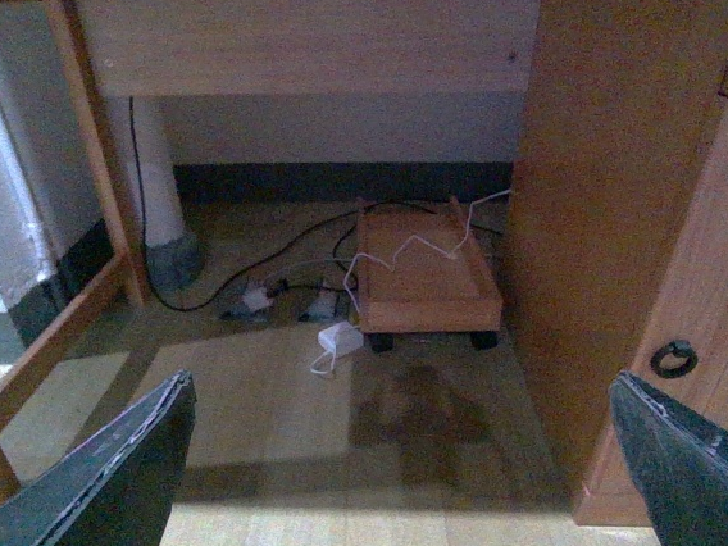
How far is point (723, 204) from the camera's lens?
412mm

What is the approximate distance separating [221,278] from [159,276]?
0.132 meters

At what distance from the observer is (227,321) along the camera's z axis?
3.302ft

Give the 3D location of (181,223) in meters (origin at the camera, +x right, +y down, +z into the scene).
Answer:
(-0.419, -0.113, 1.162)

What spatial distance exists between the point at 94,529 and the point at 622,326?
541 mm

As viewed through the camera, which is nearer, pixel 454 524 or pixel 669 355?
pixel 669 355

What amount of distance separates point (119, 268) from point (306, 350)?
43.0 centimetres

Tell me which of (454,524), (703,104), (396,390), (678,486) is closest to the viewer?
(678,486)

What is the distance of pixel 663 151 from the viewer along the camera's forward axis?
44.4cm

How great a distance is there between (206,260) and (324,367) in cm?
47.9

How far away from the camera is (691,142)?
0.408m

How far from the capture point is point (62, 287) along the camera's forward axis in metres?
0.969

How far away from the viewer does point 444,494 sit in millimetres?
692

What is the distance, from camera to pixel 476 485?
704 millimetres

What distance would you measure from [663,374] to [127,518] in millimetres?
533

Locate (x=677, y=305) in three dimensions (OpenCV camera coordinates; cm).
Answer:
(28.3, 3.0, 46.1)

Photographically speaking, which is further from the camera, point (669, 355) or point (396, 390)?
point (396, 390)

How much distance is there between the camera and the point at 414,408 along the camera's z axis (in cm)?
82.5

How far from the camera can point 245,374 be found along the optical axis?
889 mm

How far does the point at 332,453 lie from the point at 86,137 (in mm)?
676

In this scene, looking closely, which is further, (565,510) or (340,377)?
(340,377)

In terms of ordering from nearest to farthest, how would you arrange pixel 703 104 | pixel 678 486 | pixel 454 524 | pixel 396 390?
pixel 678 486 < pixel 703 104 < pixel 454 524 < pixel 396 390

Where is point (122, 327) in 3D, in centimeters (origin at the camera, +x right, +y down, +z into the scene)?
(-47.3, 10.7, 98.7)
